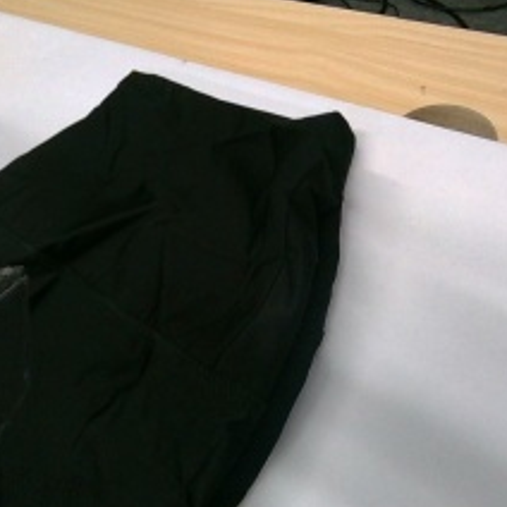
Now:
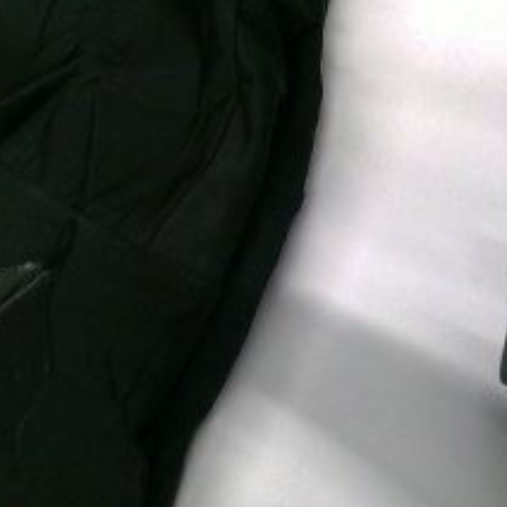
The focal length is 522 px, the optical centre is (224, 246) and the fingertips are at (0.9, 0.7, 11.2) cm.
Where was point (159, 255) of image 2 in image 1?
[223, 374]
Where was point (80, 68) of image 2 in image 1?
[152, 210]
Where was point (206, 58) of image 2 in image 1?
[259, 223]
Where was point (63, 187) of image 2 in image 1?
[134, 305]
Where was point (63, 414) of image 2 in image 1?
[130, 488]
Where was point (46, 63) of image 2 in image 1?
[117, 193]
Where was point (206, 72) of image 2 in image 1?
[259, 233]
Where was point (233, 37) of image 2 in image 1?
[285, 218]
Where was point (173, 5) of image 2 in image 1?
[225, 167]
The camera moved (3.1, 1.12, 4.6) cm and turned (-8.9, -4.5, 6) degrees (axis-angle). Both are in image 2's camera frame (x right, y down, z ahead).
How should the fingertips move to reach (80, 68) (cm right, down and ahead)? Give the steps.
In image 1: (152, 210)
Lens distortion: small
Without the rotation = (152, 210) rotated by (8.9, 4.5, -6) degrees = (185, 133)
Parallax in x = 185 - 80 = 105 px
Pixels from centre = 185 - 224 = -39 px
Depth = (focal length · move right - pixels from centre · move ahead) / parallax = (522 · 3.1 - (-39) · 4.6) / 105 = (1618.2 - (-179.4)) / 105 = 1797.6 / 105 = 17.1 cm
Right of the camera = (x - centre x) · depth / focal length = (80 - 224) · 17.1 / 522 = -4.7 cm
Down from the camera = (y - centre y) · depth / focal length = (68 - 246) · 17.1 / 522 = -5.8 cm
From the fingertips = (right, down, depth) - fingertips = (-4.7, -5.8, 17.1) - (0.9, 0.7, 11.2) = (-5.6, -6.5, 5.9) cm
Between the fingers? no
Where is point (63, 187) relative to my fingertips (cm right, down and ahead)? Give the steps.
In image 1: (134, 305)
Lens distortion: small
Without the rotation = (134, 305) rotated by (8.9, 4.5, -6) degrees = (179, 230)
Parallax in x = 179 - 63 = 116 px
Pixels from centre = 179 - 224 = -45 px
Depth = (focal length · move right - pixels from centre · move ahead) / parallax = (522 · 3.1 - (-45) · 4.6) / 116 = (1618.2 - (-207)) / 116 = 1825.2 / 116 = 15.7 cm
Right of the camera = (x - centre x) · depth / focal length = (63 - 224) · 15.7 / 522 = -4.8 cm
Down from the camera = (y - centre y) · depth / focal length = (187 - 246) · 15.7 / 522 = -1.8 cm
From the fingertips = (right, down, depth) - fingertips = (-4.8, -1.8, 15.7) - (0.9, 0.7, 11.2) = (-5.7, -2.5, 4.5) cm
Between the fingers? no
